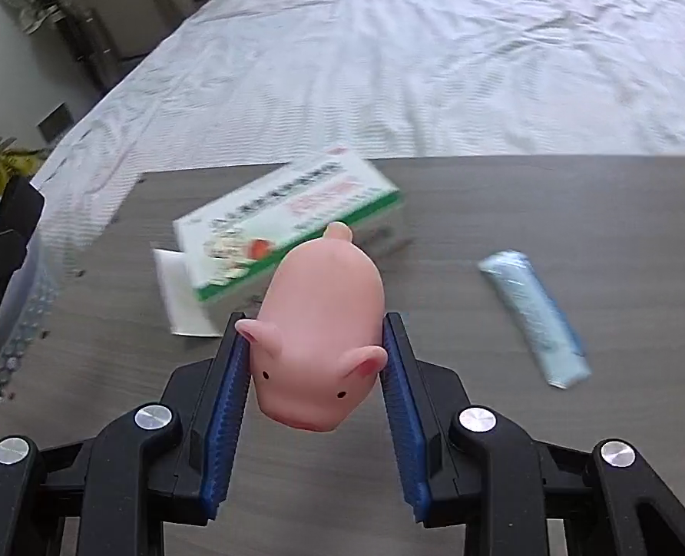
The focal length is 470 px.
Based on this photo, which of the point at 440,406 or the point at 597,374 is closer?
the point at 440,406

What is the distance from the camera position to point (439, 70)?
57.9 centimetres

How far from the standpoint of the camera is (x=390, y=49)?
0.644m

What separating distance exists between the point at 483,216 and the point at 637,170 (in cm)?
11.9

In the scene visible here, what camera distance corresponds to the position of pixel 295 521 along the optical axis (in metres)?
0.187

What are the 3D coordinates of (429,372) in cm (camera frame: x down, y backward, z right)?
(2.0, -10.0, 1.9)

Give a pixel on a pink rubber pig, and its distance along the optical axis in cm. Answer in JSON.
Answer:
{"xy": [323, 320], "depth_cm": 10.9}

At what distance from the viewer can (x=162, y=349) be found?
10.36 inches

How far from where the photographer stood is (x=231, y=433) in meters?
0.087

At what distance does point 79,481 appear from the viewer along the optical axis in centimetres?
6.6

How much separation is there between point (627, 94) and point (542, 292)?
41.3 centimetres

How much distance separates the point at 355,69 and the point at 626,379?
1.850 ft

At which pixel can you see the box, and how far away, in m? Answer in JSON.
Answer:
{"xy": [289, 228], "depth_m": 0.260}

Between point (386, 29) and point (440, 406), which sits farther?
point (386, 29)

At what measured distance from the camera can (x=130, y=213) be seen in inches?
14.13

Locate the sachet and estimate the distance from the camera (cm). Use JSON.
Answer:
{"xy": [534, 320], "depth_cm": 22.1}

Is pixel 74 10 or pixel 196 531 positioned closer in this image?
pixel 196 531

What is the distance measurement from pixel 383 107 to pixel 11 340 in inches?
18.47

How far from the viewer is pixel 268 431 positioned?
219 millimetres

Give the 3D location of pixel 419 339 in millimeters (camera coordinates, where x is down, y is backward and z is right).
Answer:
(31, -235, 39)
